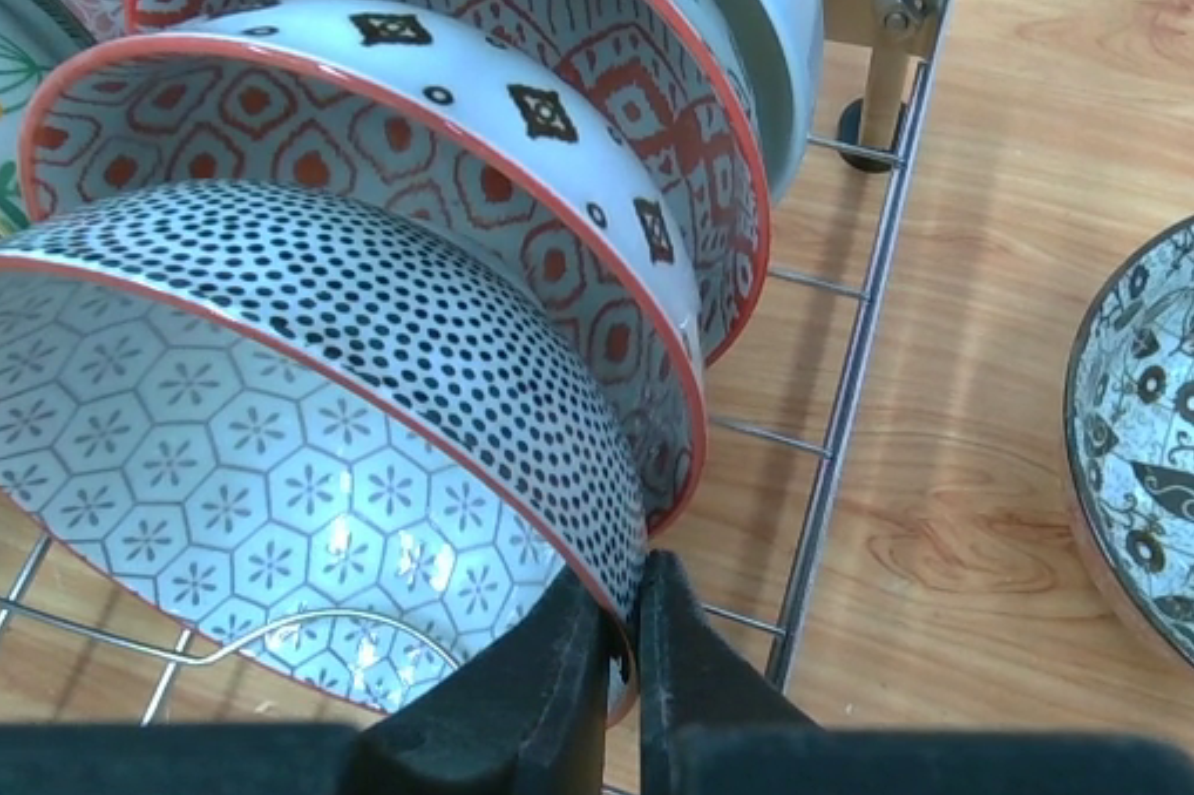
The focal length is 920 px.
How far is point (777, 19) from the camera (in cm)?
14.2
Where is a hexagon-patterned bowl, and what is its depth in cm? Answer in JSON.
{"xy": [263, 399], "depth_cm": 17.0}
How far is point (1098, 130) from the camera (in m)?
0.270
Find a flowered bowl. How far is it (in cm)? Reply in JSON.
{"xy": [221, 83], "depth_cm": 14.5}
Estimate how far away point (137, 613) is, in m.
0.237
